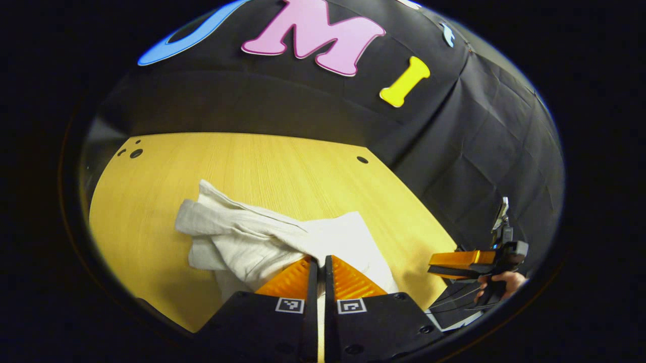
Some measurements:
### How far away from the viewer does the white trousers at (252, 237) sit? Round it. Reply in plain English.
Approximately 15 cm.

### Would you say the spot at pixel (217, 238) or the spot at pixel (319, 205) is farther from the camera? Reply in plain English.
The spot at pixel (319, 205) is further.

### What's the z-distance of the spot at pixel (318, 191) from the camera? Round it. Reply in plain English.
40 cm.

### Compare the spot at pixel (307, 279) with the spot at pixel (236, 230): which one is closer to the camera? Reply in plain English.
The spot at pixel (307, 279) is closest.

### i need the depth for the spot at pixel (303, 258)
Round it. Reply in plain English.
Maybe 14 cm.

